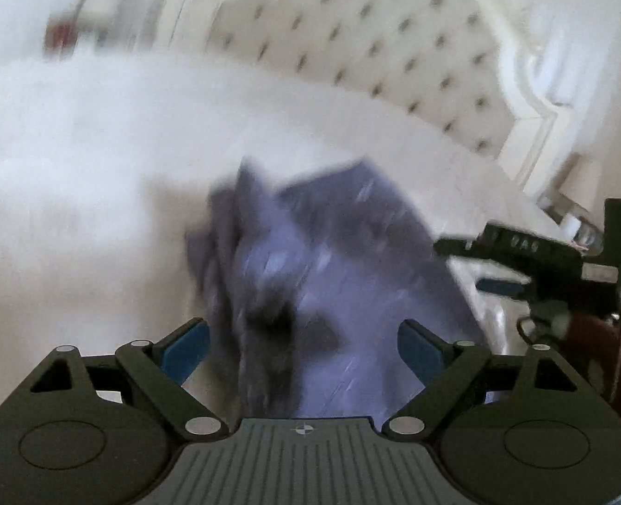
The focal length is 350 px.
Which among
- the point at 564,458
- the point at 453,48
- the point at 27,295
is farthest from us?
the point at 453,48

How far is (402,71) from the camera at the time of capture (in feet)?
3.536

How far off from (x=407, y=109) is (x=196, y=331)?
1218 mm

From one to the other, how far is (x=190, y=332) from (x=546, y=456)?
112 mm

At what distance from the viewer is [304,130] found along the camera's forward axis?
2.329 ft

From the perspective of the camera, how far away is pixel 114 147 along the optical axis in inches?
14.00

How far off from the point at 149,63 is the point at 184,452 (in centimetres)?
103.0

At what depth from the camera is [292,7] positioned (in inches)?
40.60

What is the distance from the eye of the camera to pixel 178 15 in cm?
110.0

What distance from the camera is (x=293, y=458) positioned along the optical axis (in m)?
0.053

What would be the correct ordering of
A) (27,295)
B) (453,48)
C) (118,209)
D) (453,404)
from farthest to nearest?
(453,48) → (118,209) → (27,295) → (453,404)

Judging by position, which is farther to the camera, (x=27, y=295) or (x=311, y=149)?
(x=311, y=149)

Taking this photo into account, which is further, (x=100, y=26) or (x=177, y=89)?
(x=100, y=26)

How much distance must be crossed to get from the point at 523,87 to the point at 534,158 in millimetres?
284

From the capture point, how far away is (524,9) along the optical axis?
868 millimetres

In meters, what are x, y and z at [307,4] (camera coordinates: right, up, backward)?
(-0.009, 0.903, -1.018)

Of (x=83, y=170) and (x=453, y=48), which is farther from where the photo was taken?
(x=453, y=48)

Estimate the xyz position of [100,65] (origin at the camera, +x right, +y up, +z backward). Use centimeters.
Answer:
(-53.8, 47.8, -66.5)

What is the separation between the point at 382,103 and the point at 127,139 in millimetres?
956

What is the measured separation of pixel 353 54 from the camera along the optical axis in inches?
42.58

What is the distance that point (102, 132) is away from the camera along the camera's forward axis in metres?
0.376

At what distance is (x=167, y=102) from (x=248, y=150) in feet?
0.746

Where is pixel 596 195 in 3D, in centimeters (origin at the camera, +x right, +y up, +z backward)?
(116.6, 22.4, -102.3)
